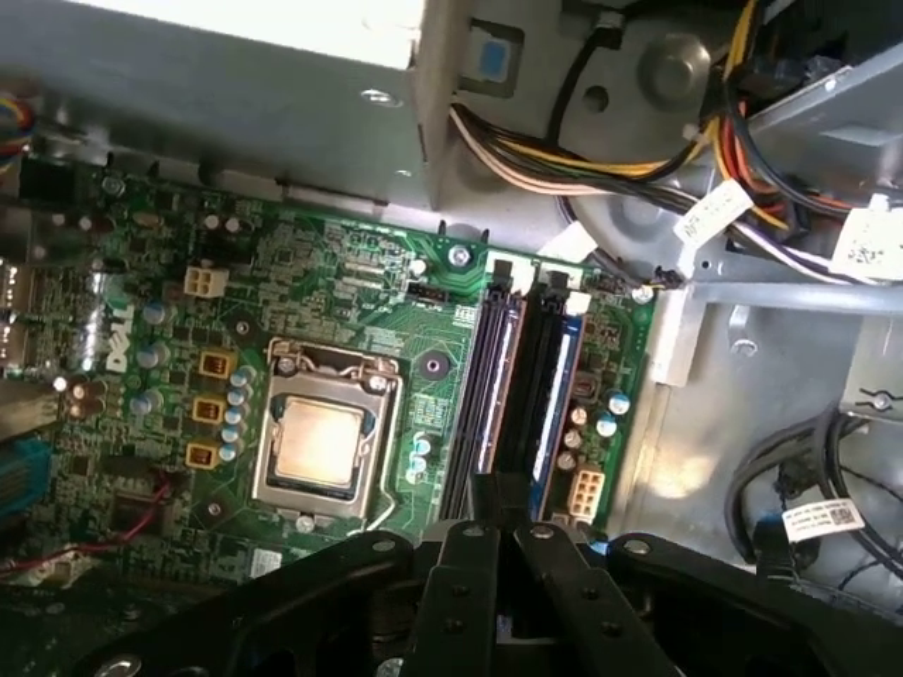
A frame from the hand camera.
true distance the green motherboard at 184,299 to the CPU socket at 333,398 (cm) = 6.9
the CPU socket at 333,398 depth from viewpoint (cm) = 21.4
